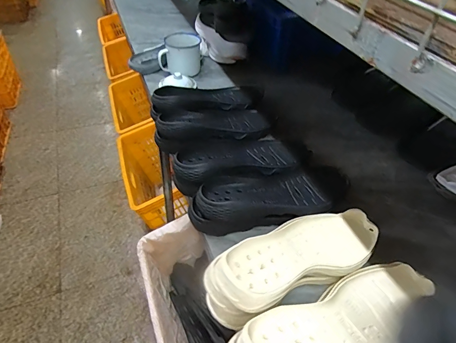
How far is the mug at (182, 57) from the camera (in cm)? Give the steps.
Edge pixels: (183, 32), (183, 75)
True size: about 12.8 cm
Size in the image = 75 - 32 = 43 px
Focal length: about 320 px
Distance = focal length * true size / size in the image = 320 * 12.8 / 43 = 95.3 cm
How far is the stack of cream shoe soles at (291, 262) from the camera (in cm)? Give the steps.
Edge pixels: (206, 304), (373, 222)
True size: about 27.8 cm
Size in the image = sqrt((373 - 206)^2 + (304 - 222)^2) = 186 px
Distance = focal length * true size / size in the image = 320 * 27.8 / 186 = 47.8 cm
